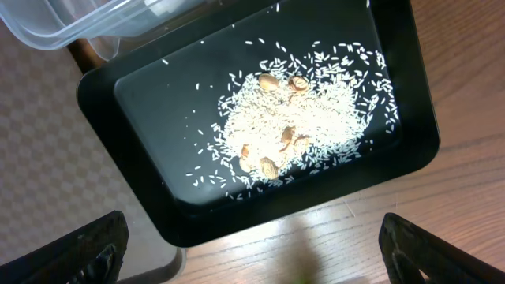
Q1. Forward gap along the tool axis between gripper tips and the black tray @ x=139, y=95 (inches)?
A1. 6.8 in

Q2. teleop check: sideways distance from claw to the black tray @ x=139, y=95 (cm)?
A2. 10.9 cm to the left

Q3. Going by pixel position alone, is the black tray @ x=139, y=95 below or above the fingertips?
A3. above

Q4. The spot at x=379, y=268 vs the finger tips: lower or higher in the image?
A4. lower

